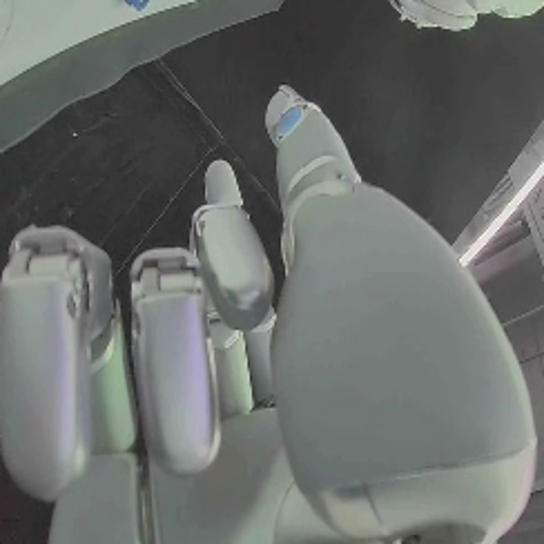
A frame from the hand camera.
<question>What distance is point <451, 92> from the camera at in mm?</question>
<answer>953</answer>
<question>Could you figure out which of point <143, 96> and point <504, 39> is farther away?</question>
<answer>point <504, 39></answer>
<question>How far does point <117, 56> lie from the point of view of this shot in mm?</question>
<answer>271</answer>
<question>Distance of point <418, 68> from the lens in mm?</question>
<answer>921</answer>
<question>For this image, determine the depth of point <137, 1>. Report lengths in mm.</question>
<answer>199</answer>
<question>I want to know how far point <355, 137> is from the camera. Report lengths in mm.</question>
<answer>1043</answer>
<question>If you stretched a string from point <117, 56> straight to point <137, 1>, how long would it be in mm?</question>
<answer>91</answer>
